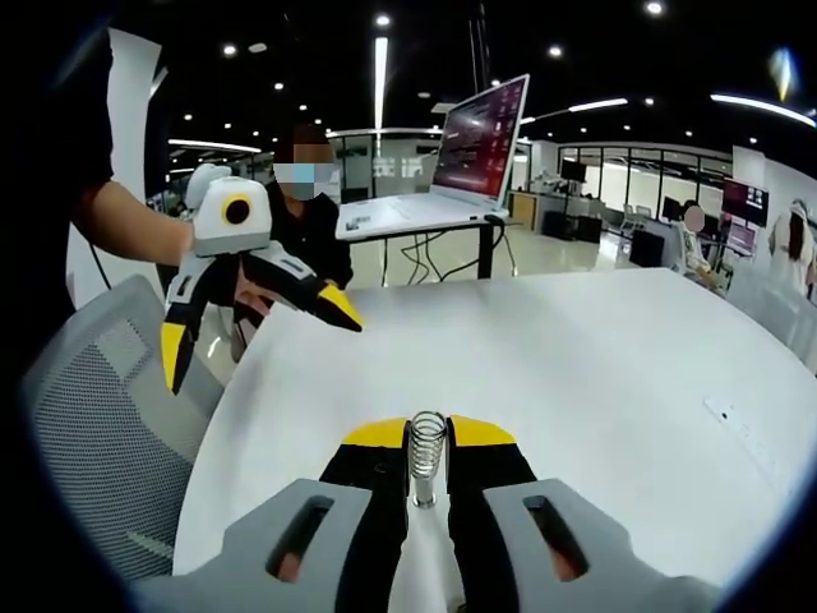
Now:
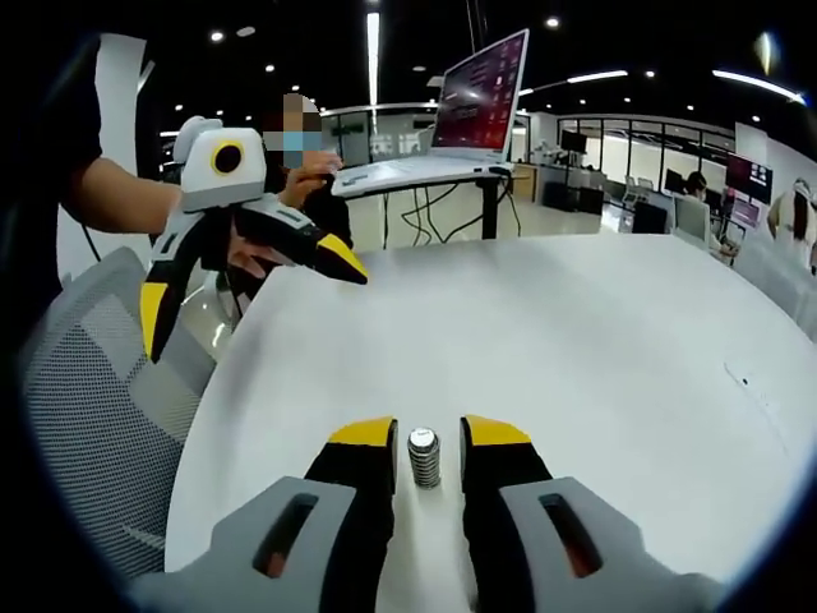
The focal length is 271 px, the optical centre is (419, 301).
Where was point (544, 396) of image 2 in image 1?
[522, 436]
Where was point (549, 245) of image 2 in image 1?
[542, 285]
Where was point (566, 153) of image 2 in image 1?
[565, 182]
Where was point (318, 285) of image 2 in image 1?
[320, 320]
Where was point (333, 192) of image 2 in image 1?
[337, 236]
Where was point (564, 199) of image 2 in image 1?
[563, 228]
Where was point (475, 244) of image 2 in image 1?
[471, 284]
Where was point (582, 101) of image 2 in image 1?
[583, 129]
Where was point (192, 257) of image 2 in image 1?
[204, 298]
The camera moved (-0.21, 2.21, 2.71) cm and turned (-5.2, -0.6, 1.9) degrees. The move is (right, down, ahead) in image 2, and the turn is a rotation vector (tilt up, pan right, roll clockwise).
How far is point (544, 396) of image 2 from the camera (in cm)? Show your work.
Same point in image 1: (522, 436)
Lens distortion: too large to triangulate
Estimated depth ≈ 19.1 cm
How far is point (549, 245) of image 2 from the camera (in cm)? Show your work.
Same point in image 1: (542, 285)
Lens distortion: too large to triangulate
Estimated depth ≈ 48.5 cm
